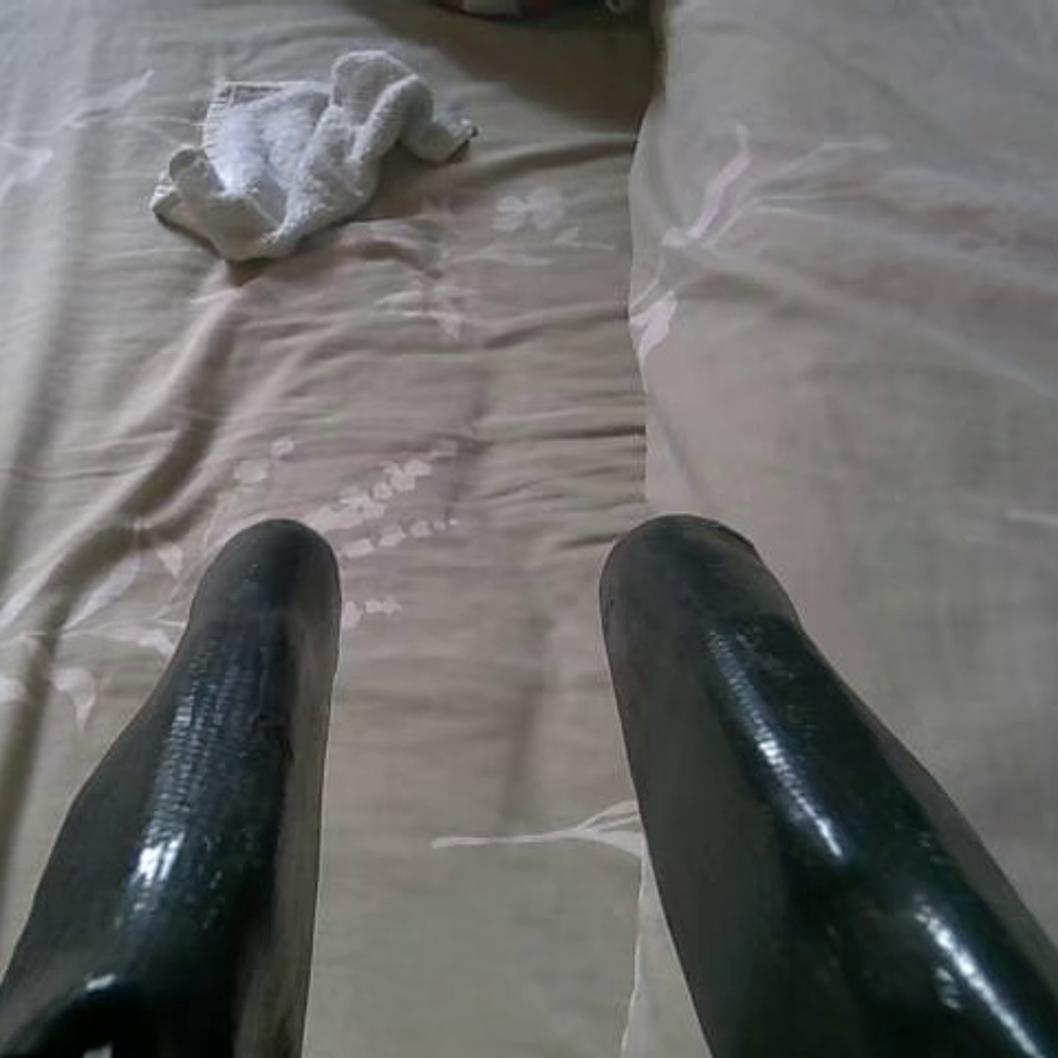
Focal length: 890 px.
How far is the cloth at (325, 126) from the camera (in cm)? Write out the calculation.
Physical size ≈ 18.0 cm
Endpoints: (165, 224), (414, 73)
Size in the image = √((414 − 165)² + (224 − 73)²) = 291 px
Depth = focal length × physical size ÷ size in the image = 890 × 18.0 ÷ 291 = 55.1 cm
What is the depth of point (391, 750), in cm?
35.9
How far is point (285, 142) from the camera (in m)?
0.558
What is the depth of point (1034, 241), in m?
0.322
